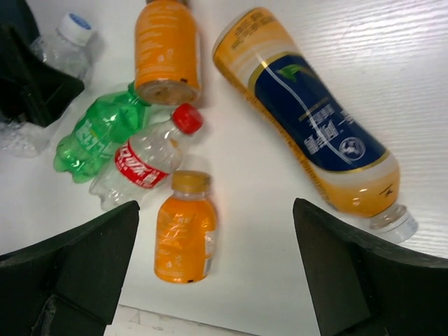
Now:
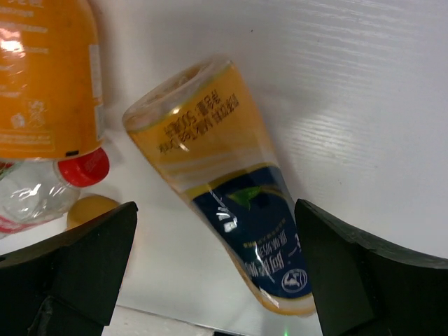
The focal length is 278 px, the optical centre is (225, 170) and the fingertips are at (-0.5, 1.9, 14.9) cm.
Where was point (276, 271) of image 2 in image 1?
[333, 139]
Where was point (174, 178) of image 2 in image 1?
[241, 70]
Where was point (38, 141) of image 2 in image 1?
[168, 68]
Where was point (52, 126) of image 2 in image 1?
[175, 61]
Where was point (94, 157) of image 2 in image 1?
[194, 111]
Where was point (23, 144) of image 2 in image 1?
[161, 70]
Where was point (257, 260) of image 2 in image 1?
[314, 130]
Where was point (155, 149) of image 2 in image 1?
[229, 49]
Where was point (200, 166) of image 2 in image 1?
[257, 50]
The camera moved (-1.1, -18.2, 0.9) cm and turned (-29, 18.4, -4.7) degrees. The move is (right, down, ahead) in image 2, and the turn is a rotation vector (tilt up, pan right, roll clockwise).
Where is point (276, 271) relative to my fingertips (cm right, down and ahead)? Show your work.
Same point in image 1: (333, 139)
Lens distortion: small
With the camera's turn undone = (333, 139) rotated by (29, -18.4, 4.7) degrees = (257, -11)
Parallax in y = -11 - 271 = -282 px
Pixels from centre = -11 - 170 = -181 px
Depth = (focal length * move down - pixels from centre * move ahead) / parallax = (278 * (-18.2) - (-181) * 0.9) / (-282) = (-5059.6 - (-162.9)) / (-282) = -4896.7 / (-282) = 17.4 cm
Right of the camera = (x - centre x) * depth / focal length = (276 - 225) * 17.4 / 278 = 3.2 cm
Down from the camera = (y - centre y) * depth / focal length = (271 - 170) * 17.4 / 278 = 6.3 cm
From the fingertips = (right, down, depth) - fingertips = (3.2, 6.3, 17.4) - (-0.5, 1.9, 14.9) = (3.7, 4.4, 2.5) cm
Is that point where the fingertips would close? no
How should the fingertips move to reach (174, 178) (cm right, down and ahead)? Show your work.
Same point in image 1: (241, 70)
Lens distortion: small
With the camera's turn undone = (241, 70) rotated by (29, -18.4, 4.7) degrees = (155, -159)
Parallax in y = -159 - 178 = -337 px
Pixels from centre = -159 - 170 = -329 px
Depth = (focal length * move down - pixels from centre * move ahead) / parallax = (278 * (-18.2) - (-329) * 0.9) / (-337) = (-5059.6 - (-296.1)) / (-337) = -4763.5 / (-337) = 14.1 cm
Right of the camera = (x - centre x) * depth / focal length = (174 - 225) * 14.1 / 278 = -2.6 cm
Down from the camera = (y - centre y) * depth / focal length = (178 - 170) * 14.1 / 278 = 0.4 cm
From the fingertips = (right, down, depth) - fingertips = (-2.6, 0.4, 14.1) - (-0.5, 1.9, 14.9) = (-2.1, -1.5, -0.8) cm
Is that point where the fingertips would close? maybe
